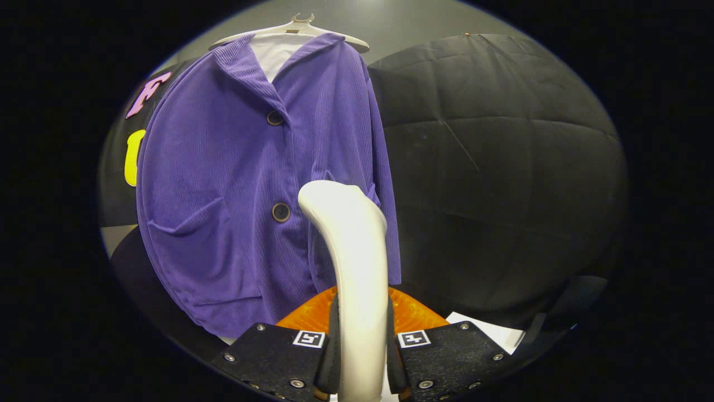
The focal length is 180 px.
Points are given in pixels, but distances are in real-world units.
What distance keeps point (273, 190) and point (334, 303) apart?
13.3cm

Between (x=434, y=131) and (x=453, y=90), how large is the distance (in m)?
0.22

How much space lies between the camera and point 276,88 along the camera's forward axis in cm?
15.6

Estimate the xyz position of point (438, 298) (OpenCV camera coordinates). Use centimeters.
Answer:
(30.5, 41.0, 59.9)

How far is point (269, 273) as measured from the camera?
16.5 centimetres

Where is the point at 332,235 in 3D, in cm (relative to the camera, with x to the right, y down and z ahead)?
(-2.1, 2.2, 12.5)

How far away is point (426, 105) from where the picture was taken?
56.7 cm

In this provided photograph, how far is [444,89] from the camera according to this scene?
49.3 centimetres

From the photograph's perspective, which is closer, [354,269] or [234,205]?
[354,269]

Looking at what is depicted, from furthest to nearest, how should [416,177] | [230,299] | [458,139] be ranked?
[416,177], [458,139], [230,299]

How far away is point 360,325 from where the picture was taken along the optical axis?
0.09 m

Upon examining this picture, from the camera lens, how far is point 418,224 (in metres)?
0.66

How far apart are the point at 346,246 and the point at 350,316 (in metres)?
0.05

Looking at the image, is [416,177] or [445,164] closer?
[445,164]

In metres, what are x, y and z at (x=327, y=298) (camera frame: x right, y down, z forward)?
(-0.025, 0.073, 0.113)

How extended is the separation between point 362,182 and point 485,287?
0.59 metres

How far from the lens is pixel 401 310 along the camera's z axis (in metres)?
0.10

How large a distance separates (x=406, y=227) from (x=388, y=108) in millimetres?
602

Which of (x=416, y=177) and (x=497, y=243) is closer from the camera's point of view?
(x=497, y=243)

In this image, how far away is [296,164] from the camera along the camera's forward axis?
184 millimetres

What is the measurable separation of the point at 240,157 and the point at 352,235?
151mm

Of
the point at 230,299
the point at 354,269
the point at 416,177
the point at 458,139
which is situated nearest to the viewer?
the point at 354,269

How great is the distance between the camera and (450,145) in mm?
529
